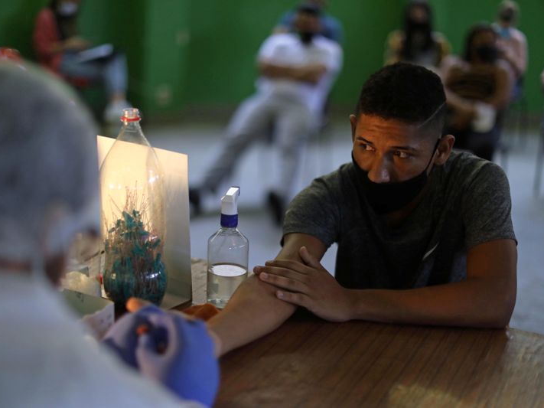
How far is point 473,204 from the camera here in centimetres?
147

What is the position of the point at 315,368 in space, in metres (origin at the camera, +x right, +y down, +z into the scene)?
(0.07, 0.25, 1.09)

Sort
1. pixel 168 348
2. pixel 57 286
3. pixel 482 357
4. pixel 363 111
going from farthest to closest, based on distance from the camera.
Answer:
1. pixel 363 111
2. pixel 482 357
3. pixel 168 348
4. pixel 57 286

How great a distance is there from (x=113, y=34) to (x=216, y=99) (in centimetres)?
123

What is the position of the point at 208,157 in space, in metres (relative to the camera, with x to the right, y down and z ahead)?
(-0.50, -0.37, 5.69)

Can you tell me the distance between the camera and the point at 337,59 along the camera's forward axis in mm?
5067

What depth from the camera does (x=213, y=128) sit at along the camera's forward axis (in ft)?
21.8

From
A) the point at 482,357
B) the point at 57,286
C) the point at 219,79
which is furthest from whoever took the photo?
the point at 219,79

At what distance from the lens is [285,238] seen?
1.48 meters

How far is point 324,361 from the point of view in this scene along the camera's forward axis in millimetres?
1116

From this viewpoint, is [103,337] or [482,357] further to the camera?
[482,357]

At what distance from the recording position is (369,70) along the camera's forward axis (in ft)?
25.1

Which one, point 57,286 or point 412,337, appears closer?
point 57,286

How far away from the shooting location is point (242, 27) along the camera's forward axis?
23.0ft

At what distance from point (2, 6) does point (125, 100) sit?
131cm

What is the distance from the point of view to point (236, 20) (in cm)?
698

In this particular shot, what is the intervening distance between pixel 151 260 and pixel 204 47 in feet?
19.2

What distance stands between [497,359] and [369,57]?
6712 mm

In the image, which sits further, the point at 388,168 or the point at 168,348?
the point at 388,168

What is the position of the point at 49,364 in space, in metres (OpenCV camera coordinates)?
(-0.19, 0.13, 0.60)

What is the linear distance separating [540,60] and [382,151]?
647 cm

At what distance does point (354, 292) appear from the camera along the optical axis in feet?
4.24

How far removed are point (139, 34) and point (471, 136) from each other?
325cm
